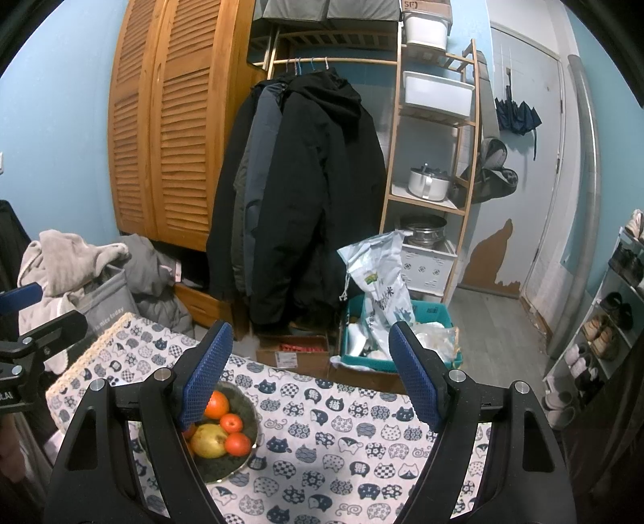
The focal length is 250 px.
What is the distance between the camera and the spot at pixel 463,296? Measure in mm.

About 1511 millimetres.

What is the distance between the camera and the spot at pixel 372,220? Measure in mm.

About 805 millimetres.

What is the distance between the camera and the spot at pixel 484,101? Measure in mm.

About 589 millimetres.

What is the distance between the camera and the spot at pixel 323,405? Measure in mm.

About 448 millimetres.

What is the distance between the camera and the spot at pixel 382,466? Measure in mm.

About 332 millimetres.

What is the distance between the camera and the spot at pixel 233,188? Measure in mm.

About 676 millimetres.

